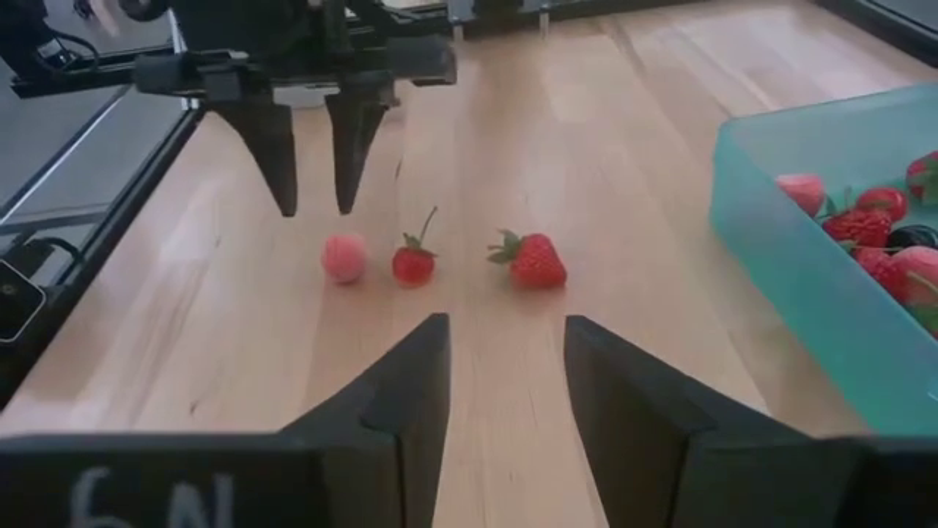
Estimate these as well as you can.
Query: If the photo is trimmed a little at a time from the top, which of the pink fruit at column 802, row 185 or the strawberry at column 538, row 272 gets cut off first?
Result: the pink fruit
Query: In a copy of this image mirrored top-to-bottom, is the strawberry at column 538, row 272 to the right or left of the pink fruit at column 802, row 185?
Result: left
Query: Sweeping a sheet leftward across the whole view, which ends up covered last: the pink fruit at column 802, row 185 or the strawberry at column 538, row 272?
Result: the strawberry
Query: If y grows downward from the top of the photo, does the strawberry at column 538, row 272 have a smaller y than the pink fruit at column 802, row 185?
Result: no
